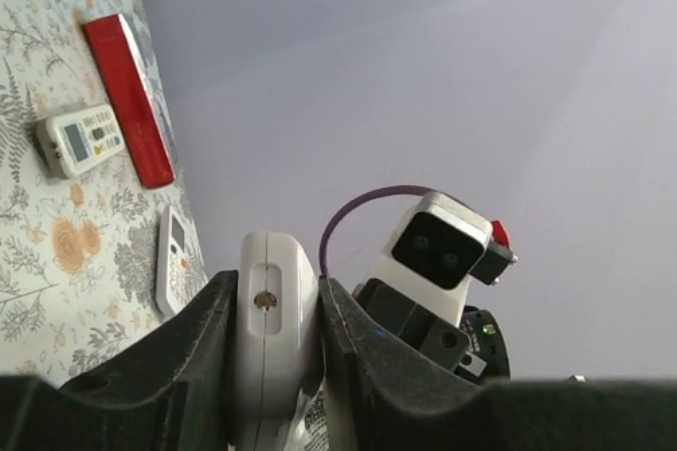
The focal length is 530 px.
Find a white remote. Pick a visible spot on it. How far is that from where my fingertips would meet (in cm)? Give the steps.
Where the fingertips would meet: at (278, 288), depth ≈ 14.9 cm
White remote: at (77, 140), depth ≈ 42.4 cm
Ahead = object depth − fingertip depth = 42.4 − 14.9 = 27.5 cm
Right of the fingertips ≈ -16.5 cm
Down from the fingertips ≈ -8.6 cm
Distance = √(ahead² + right² + down²) = √(27.5² + (-16.5)² + (-8.6)²) = 33.2 cm
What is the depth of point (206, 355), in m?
0.089
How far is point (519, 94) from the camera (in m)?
0.775
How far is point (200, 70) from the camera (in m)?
0.836
